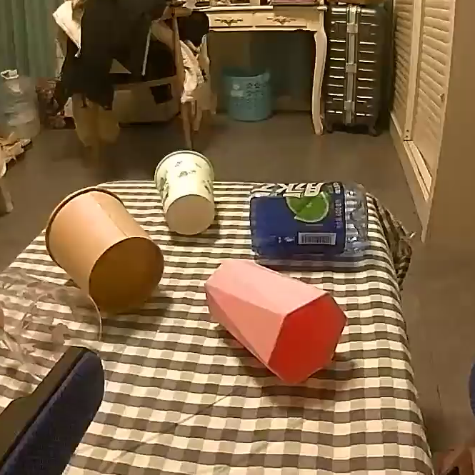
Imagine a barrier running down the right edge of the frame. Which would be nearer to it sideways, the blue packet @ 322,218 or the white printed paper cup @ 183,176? the blue packet
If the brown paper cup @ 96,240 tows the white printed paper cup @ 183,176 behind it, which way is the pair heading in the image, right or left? left
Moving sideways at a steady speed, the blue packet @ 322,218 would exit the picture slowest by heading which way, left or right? left
